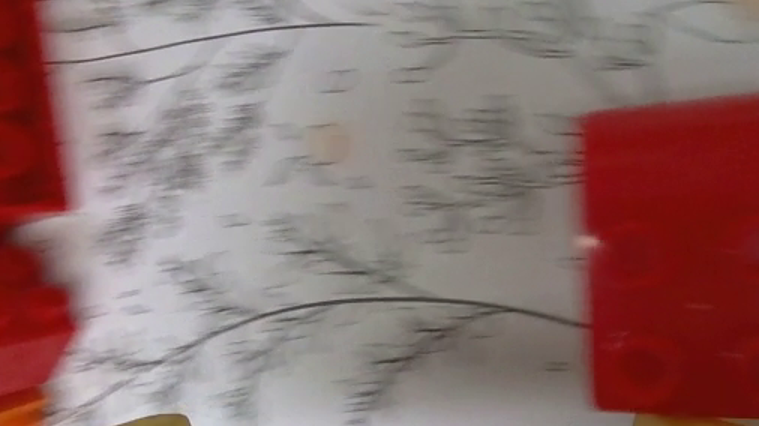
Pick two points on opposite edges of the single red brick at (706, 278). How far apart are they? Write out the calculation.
Physical size ≈ 4.8 cm
Edge pixels: (700, 101), (712, 416)
Size in pixels = sqrt((712 - 700)^2 + (416 - 101)^2) = 315 px
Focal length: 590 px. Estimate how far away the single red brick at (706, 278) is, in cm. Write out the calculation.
Depth = focal length * physical size / size in pixels = 590 * 4.8 / 315 = 9.0 cm
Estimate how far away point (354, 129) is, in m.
0.122
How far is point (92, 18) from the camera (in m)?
0.149
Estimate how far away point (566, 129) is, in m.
0.106
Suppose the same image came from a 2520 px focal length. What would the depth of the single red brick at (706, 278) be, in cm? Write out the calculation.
Depth = focal length * physical size / size in pixels = 2520 * 4.8 / 315 = 38.4 cm
